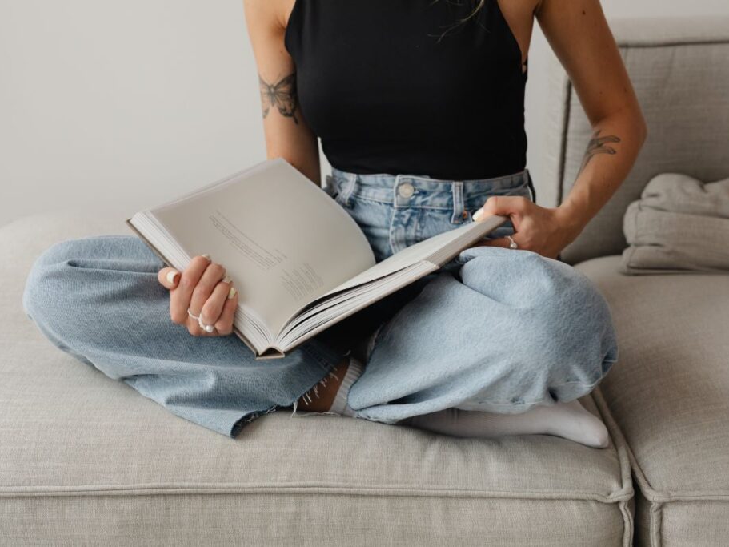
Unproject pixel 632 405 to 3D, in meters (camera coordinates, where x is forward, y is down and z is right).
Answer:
(1.10, 0.17, 0.34)

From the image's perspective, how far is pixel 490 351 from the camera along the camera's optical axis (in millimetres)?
920

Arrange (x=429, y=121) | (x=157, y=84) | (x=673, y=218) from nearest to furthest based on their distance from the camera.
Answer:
1. (x=429, y=121)
2. (x=673, y=218)
3. (x=157, y=84)

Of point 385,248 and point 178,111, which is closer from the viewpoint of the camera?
point 385,248

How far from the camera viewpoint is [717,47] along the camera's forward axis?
150 centimetres

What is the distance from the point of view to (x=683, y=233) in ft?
4.68

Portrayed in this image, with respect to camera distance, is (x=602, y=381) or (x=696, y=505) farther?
(x=602, y=381)

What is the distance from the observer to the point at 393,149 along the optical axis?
1.20 m

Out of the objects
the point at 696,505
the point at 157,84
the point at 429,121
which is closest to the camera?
the point at 696,505

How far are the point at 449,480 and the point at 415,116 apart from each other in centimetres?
49

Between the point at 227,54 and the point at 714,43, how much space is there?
0.98 m

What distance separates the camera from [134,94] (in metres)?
1.91

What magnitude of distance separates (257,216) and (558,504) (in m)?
0.49

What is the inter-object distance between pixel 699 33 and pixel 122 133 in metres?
1.22

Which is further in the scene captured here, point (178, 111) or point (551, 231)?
point (178, 111)

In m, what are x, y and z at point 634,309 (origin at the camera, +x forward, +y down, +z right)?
(1.34, 0.06, 0.42)

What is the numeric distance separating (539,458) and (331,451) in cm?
24

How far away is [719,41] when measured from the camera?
1.50 metres

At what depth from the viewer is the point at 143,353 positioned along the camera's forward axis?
108 centimetres

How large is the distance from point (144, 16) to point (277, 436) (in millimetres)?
1176

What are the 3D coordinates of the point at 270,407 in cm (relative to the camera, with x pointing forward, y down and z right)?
(106, 16, -12)

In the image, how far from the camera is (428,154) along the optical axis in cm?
118

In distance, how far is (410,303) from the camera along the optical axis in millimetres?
1070
